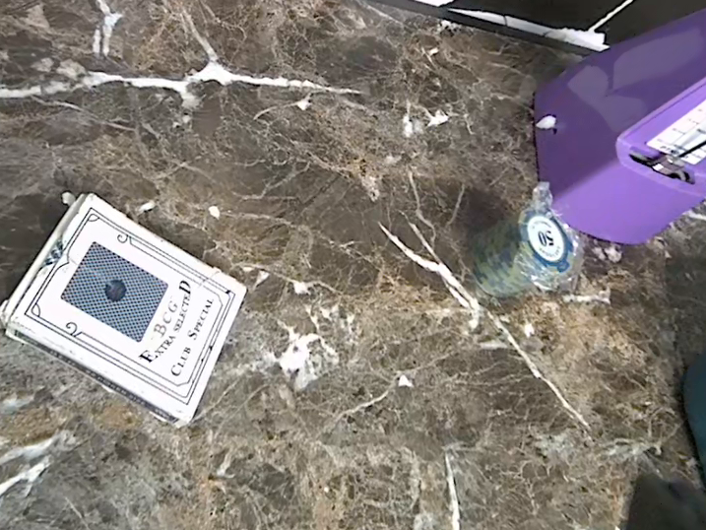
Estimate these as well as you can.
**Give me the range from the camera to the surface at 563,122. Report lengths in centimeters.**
47.9 centimeters

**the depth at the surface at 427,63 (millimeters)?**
475 millimeters

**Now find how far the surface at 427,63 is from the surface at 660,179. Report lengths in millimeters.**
171 millimeters

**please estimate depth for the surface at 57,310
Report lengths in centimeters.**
28.8 centimeters

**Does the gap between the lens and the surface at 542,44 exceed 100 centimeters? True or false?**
false

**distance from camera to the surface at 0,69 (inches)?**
12.8 inches

